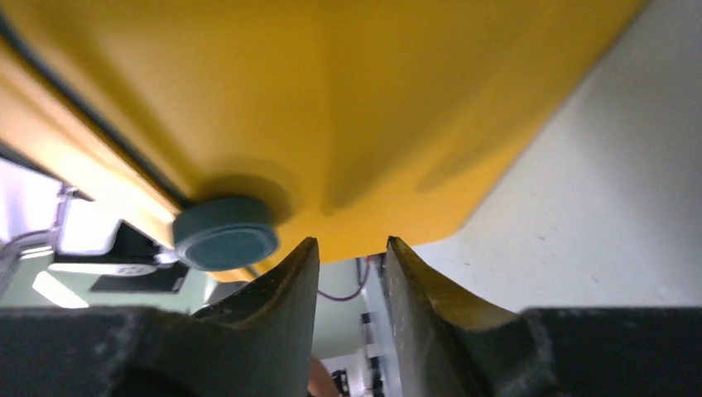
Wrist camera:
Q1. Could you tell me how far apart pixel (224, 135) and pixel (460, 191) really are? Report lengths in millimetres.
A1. Roughly 111 mm.

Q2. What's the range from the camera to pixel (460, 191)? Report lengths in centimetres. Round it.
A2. Roughly 17 cm.

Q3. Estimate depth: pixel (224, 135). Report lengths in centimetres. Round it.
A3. Roughly 10 cm.

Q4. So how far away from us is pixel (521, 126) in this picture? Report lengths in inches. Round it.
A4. Roughly 5 in.

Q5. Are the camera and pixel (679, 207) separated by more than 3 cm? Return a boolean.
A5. True

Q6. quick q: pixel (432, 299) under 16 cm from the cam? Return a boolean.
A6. True

